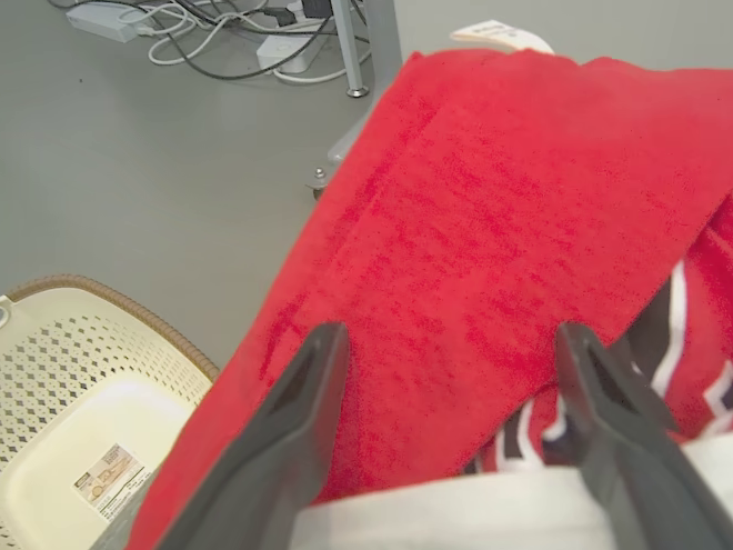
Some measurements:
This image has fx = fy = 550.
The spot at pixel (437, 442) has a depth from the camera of 3.8 inches.
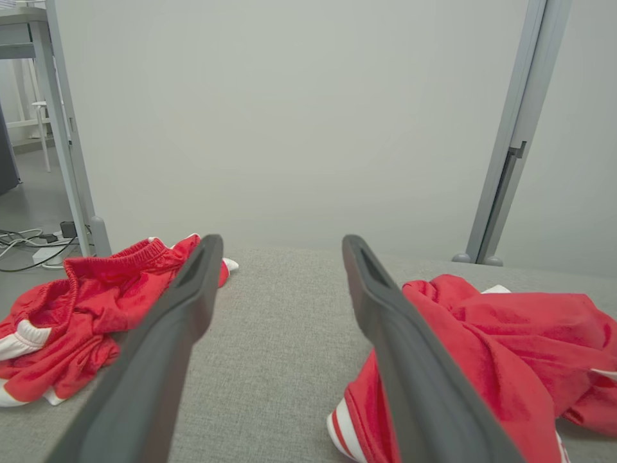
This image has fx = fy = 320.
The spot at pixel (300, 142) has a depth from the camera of 27.4 inches.
